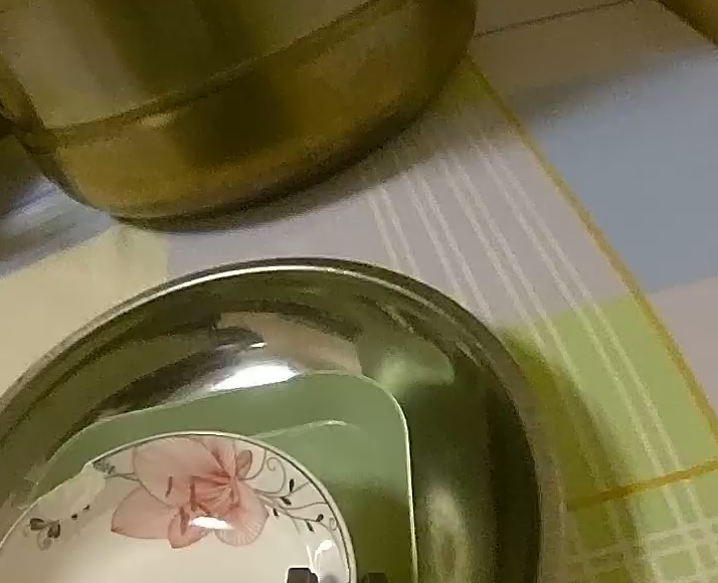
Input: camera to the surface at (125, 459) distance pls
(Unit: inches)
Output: Around 7.1 inches
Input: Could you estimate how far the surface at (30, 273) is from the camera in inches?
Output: Around 15.2 inches
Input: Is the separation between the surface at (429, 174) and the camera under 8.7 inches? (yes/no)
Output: No
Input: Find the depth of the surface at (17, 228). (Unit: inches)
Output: Around 16.9 inches
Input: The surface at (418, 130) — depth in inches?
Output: Around 14.2 inches
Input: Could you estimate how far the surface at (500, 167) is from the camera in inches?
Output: Around 12.7 inches
